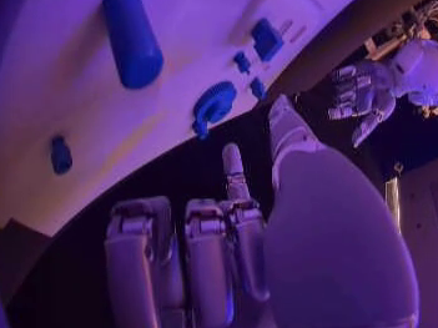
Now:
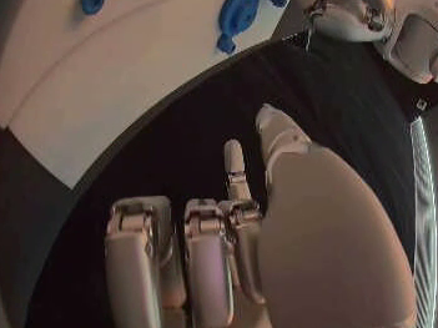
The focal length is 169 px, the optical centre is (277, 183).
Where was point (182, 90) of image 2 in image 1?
[157, 159]
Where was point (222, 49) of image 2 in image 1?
[196, 131]
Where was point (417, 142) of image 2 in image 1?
[390, 201]
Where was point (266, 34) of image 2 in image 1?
[247, 106]
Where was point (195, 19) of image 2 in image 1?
[169, 115]
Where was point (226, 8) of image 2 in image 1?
[201, 104]
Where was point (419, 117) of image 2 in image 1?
[395, 178]
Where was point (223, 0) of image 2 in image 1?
[199, 96]
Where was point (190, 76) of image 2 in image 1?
[164, 150]
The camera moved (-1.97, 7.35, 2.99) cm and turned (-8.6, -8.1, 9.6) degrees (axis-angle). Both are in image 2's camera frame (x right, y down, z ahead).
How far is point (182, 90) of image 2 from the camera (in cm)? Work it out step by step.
Same point in image 1: (157, 159)
Lens distortion: too large to triangulate
Depth by eye ~ 20.7 cm
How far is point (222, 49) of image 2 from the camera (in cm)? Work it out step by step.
Same point in image 1: (196, 131)
Lens distortion: too large to triangulate
Depth by eye ~ 19.8 cm
